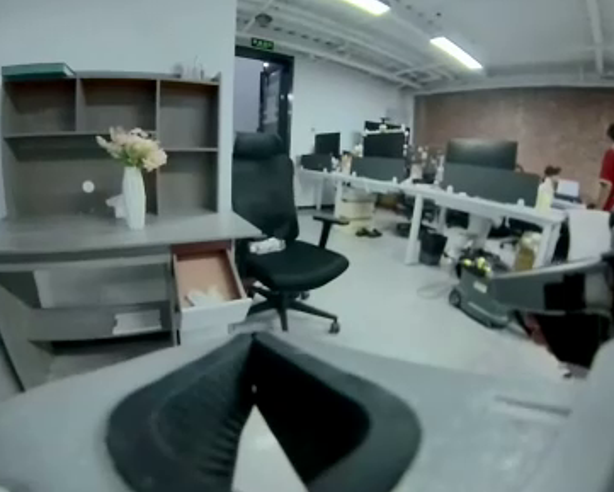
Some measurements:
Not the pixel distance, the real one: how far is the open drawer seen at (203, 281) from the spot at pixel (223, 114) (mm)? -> 729
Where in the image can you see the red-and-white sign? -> red-and-white sign not found
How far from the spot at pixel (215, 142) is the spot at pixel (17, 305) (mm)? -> 1041
